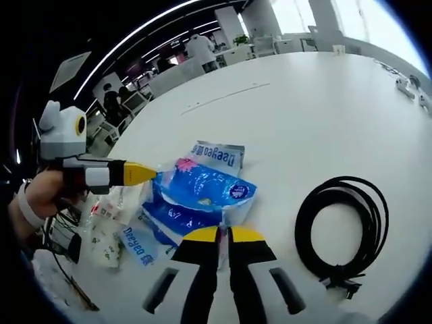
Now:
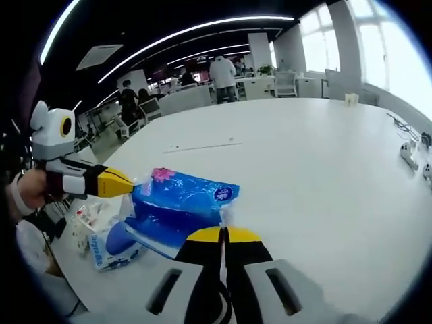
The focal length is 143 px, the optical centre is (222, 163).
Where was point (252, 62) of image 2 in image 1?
[224, 37]
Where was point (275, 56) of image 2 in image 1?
[245, 26]
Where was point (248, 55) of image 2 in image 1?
[218, 32]
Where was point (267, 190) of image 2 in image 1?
[321, 106]
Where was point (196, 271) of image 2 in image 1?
on the gripper
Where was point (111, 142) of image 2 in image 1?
[103, 151]
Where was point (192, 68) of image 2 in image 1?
[166, 55]
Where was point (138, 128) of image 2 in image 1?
[126, 125]
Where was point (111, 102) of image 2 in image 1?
[91, 115]
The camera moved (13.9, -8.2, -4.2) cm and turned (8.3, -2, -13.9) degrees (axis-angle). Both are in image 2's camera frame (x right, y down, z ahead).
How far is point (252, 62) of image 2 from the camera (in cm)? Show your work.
Match in image 1: (224, 37)
Lens distortion: too large to triangulate
Depth ≈ 414.8 cm
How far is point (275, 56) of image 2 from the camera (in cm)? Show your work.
Match in image 1: (245, 26)
Lens distortion: too large to triangulate
Depth ≈ 387.7 cm
